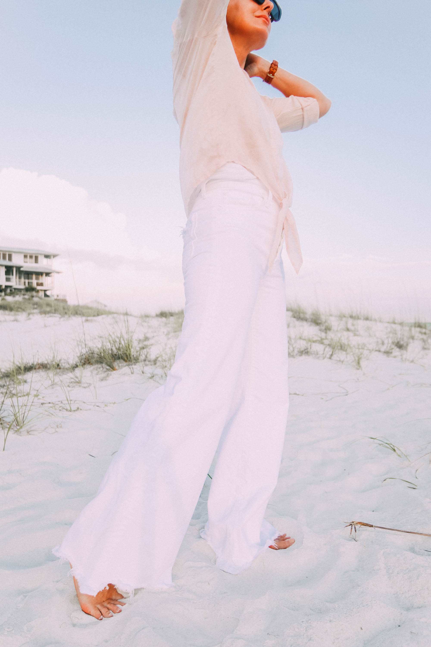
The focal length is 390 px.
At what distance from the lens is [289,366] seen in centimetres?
446

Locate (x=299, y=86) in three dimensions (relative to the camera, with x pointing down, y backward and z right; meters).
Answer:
(-1.00, -1.63, 0.35)

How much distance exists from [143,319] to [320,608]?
22.2 feet

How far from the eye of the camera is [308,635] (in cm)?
102

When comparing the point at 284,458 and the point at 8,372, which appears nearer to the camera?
the point at 284,458

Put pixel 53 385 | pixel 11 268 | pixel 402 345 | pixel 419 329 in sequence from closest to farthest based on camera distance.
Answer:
1. pixel 53 385
2. pixel 402 345
3. pixel 419 329
4. pixel 11 268

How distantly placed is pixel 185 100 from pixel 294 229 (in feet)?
1.84

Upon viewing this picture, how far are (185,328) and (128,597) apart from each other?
0.83 m

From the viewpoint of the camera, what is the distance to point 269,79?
5.27 ft

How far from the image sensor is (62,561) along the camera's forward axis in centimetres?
109

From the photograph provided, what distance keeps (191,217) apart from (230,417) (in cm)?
72

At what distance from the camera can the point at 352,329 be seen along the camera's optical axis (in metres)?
6.84

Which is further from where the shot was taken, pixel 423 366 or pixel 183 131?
pixel 423 366

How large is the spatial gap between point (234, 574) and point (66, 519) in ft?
2.39

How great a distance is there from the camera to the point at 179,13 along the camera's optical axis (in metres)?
1.16

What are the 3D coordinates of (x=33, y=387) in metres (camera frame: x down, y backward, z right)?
(0.59, -3.60, -1.69)

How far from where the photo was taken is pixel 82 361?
4301 mm

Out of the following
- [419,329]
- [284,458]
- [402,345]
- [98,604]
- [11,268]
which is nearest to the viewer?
[98,604]

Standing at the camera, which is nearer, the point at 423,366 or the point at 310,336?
the point at 423,366

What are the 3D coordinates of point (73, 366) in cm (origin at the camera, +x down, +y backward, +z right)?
(47, -425, -156)

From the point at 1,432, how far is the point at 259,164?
2.28 meters

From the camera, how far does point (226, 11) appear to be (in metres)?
1.12

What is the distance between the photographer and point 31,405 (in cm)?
263
